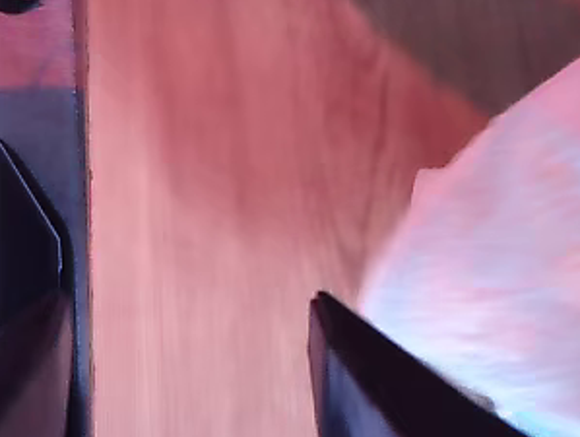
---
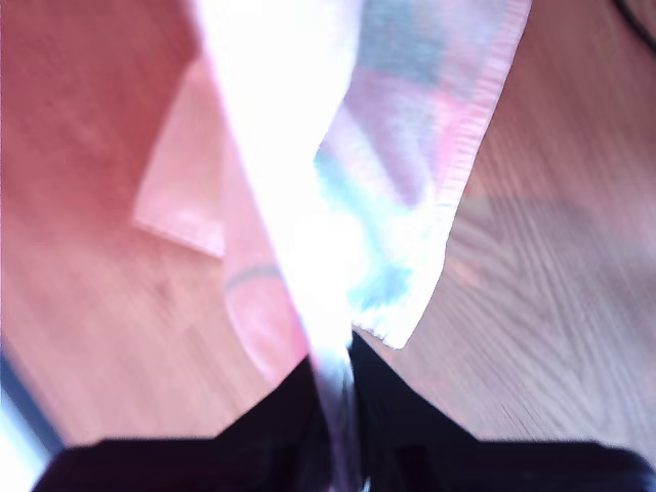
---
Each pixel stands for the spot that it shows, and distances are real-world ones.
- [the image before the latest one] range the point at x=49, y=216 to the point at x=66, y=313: 196 millimeters
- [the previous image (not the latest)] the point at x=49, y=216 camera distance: 308 millimeters
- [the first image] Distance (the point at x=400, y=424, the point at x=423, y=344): 236 millimeters
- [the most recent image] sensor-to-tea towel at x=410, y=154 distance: 266 millimeters
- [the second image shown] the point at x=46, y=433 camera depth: 275 millimeters
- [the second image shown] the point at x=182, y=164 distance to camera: 263 millimeters
